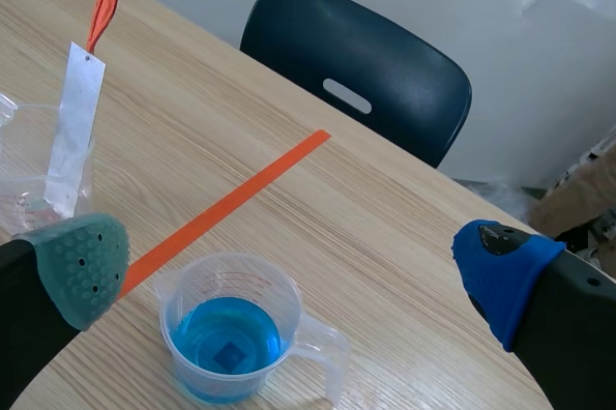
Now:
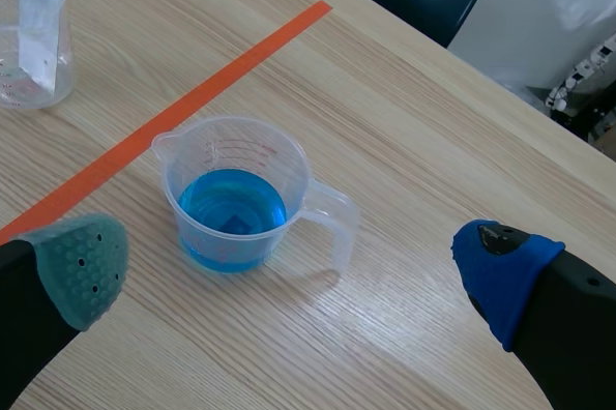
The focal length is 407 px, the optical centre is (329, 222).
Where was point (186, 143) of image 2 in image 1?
[187, 279]
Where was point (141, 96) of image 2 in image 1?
[150, 223]
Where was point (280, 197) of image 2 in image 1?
[274, 325]
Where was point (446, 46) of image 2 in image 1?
[436, 166]
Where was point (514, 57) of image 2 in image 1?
[507, 162]
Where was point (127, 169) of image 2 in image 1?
[130, 294]
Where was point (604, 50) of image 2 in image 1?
[591, 156]
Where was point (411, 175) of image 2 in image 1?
[405, 295]
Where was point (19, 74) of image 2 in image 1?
[42, 205]
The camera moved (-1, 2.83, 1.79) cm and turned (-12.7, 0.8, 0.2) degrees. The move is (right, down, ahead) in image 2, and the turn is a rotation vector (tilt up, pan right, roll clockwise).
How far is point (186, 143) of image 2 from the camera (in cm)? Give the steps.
Same point in image 1: (187, 279)
Lens distortion: small
With the camera's turn undone = (187, 279) rotated by (12.7, -0.8, -0.2) degrees = (182, 189)
Shift in y = 189 - 143 = 46 px
Pixels from centre = 189 - 222 = -33 px
Depth = (focal length * move down - pixels from centre * move ahead) / shift = (407 * 2.83 - (-33) * 1.79) / 46 = (1151.81 - (-59.07)) / 46 = 1210.88 / 46 = 26.3 cm
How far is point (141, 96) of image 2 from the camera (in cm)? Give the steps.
Same point in image 1: (150, 223)
Lens distortion: small
With the camera's turn undone = (150, 223) rotated by (12.7, -0.8, -0.2) degrees = (139, 132)
Shift in y = 132 - 96 = 36 px
Pixels from centre = 132 - 222 = -90 px
Depth = (focal length * move down - pixels from centre * move ahead) / shift = (407 * 2.83 - (-90) * 1.79) / 36 = (1151.81 - (-161.1)) / 36 = 1312.91 / 36 = 36.5 cm
